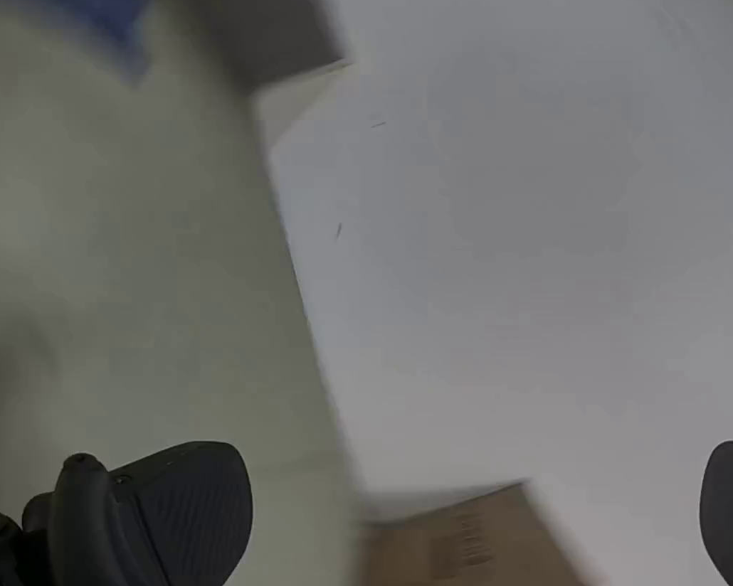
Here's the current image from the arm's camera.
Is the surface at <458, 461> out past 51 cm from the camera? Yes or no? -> yes
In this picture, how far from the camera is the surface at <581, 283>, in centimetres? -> 113.6 cm
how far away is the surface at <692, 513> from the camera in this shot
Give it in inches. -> 41.3 in
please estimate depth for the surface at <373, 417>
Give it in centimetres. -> 119.7 cm
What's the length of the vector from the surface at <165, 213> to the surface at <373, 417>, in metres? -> 0.867 m
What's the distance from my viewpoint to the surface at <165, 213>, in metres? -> 0.541 m
